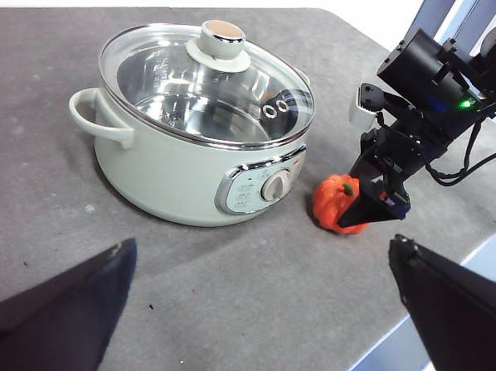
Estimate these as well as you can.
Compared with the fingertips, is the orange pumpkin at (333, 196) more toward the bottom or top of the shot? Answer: Top
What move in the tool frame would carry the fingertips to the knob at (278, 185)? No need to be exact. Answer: Right 1 centimetre / down 8 centimetres / forward 26 centimetres
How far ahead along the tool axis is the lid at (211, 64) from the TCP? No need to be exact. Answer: 29 centimetres
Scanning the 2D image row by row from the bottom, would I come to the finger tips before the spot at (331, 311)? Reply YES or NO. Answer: NO
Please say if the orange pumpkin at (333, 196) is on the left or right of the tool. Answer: Right
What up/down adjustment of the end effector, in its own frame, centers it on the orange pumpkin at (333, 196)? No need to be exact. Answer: Down 12 centimetres
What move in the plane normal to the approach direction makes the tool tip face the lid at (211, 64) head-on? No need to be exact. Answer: Left 5 centimetres / up 4 centimetres
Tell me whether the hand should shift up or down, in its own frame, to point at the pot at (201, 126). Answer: Down
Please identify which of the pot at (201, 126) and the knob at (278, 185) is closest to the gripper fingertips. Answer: The knob
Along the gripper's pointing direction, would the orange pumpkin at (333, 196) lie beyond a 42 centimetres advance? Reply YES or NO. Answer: NO
